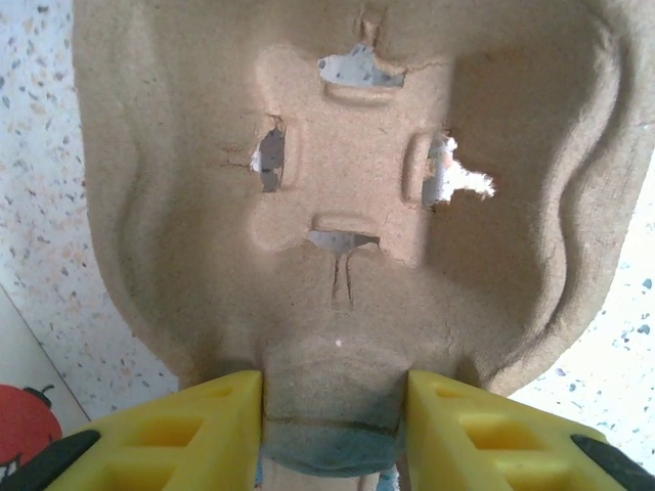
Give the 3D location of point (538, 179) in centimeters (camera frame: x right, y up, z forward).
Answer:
(4.0, 1.3, 7.6)

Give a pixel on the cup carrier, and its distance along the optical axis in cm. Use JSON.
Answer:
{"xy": [347, 174], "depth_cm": 11.6}

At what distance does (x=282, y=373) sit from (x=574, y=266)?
2.40 inches

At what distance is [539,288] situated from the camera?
3.08 inches

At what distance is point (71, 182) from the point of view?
13.9cm

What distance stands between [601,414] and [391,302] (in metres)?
0.108

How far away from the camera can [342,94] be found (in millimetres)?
108

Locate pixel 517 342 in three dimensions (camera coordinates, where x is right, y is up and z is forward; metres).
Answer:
(0.039, -0.020, 0.080)

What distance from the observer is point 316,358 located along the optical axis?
83 millimetres

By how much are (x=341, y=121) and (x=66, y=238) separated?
0.110 m

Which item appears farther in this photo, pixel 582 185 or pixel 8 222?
pixel 8 222

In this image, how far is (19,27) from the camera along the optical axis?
128 mm

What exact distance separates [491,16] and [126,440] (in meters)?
0.103

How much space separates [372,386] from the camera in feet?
0.273

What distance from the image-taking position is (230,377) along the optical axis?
0.084 m

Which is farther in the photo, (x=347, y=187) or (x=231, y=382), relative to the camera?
(x=347, y=187)

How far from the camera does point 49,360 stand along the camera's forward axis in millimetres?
157

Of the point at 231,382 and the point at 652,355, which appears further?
the point at 652,355
